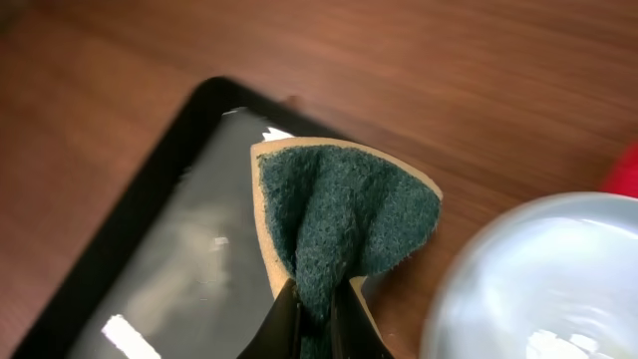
<question>Compute the depth of the spot at pixel (x=429, y=73) in camera coordinates. (in cm) Leave out the unit.</question>
<answer>26.0</answer>
<question>Which of these two is further from the camera: the spot at pixel (x=82, y=268), the spot at pixel (x=91, y=29)?</question>
<answer>spot at pixel (x=91, y=29)</answer>
<question>Could you estimate how far the spot at pixel (x=487, y=310) is from the camera (cm)? Leave out the unit.</question>
<answer>19.5</answer>
